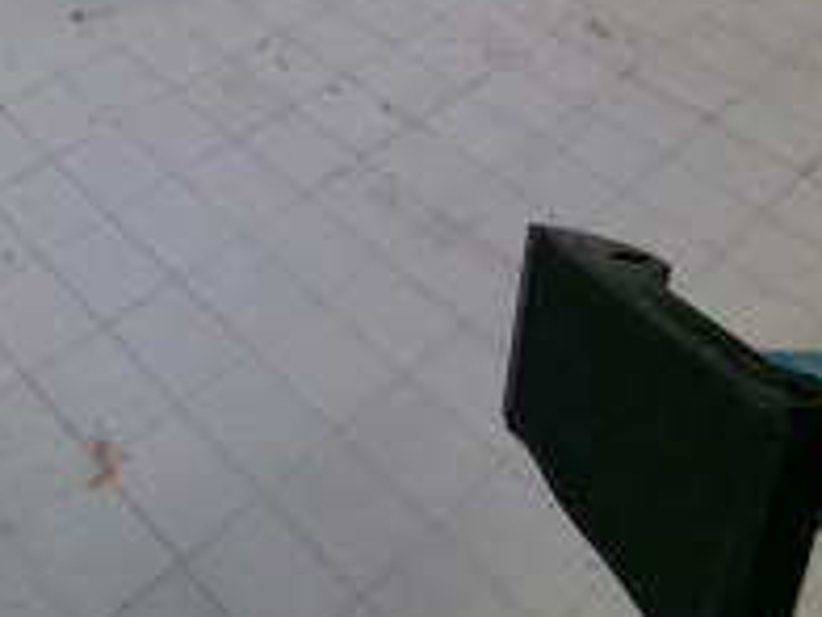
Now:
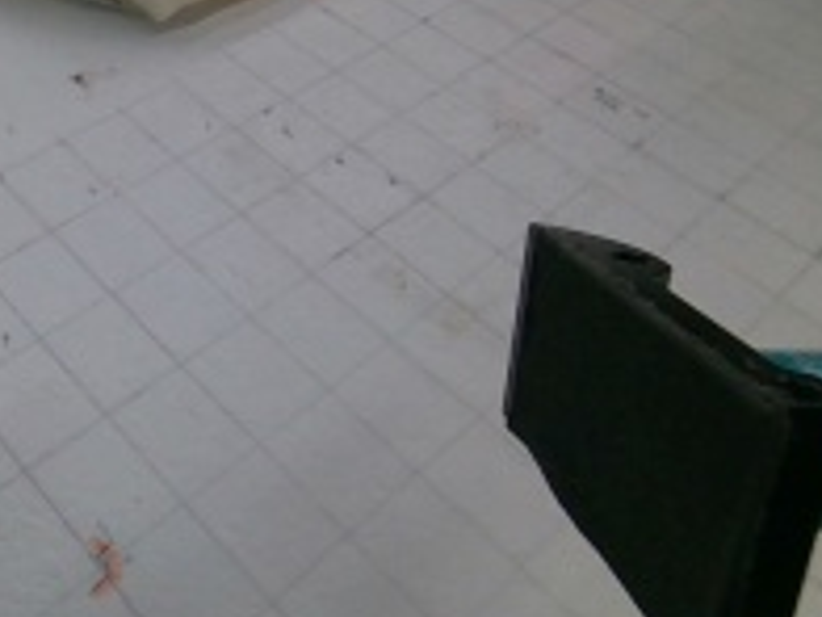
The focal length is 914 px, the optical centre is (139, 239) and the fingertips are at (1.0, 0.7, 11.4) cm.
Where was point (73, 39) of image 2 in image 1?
out of view
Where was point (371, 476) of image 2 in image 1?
[360, 380]
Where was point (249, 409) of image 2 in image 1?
[243, 319]
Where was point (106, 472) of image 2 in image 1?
[105, 378]
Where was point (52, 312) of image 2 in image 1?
[52, 232]
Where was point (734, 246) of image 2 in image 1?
[721, 165]
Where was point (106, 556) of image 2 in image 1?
[104, 453]
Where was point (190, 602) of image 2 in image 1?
[185, 494]
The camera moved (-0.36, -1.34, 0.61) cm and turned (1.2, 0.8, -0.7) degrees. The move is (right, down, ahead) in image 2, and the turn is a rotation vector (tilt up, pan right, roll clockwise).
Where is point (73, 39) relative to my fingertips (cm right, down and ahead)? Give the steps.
Match in image 1: out of view, so can't triangulate
Depth ≈ 26.6 cm
Right of the camera = (x - centre x) * depth / focal length = (73 - 139) * 26.6 / 914 = -1.9 cm
Down from the camera = (y - centre y) * depth / focal length = (39 - 239) * 26.6 / 914 = -5.8 cm
From the fingertips = (right, down, depth) - fingertips = (-1.9, -5.8, 26.6) - (1.0, 0.7, 11.4) = (-2.9, -6.5, 15.2) cm
Between the fingers? no
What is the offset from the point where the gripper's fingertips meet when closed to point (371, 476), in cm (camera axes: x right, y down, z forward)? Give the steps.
Match in image 1: (360, 380)
Lens distortion: small
Without the rotation = (360, 380) rotated by (-1.2, -0.8, 0.7) degrees = (345, 402)
Disparity in y = 402 - 476 = -74 px
Pixels from centre = 402 - 239 = 163 px
Depth = (focal length * move down - pixels from centre * move ahead) / disparity = (914 * (-1.34) - 163 * 0.61) / (-74) = (-1224.76 - 99.43) / (-74) = -1324.19 / (-74) = 17.9 cm
Right of the camera = (x - centre x) * depth / focal length = (371 - 139) * 17.9 / 914 = 4.5 cm
Down from the camera = (y - centre y) * depth / focal length = (476 - 239) * 17.9 / 914 = 4.6 cm
From the fingertips = (right, down, depth) - fingertips = (4.5, 4.6, 17.9) - (1.0, 0.7, 11.4) = (3.5, 3.9, 6.5) cm
Between the fingers? no
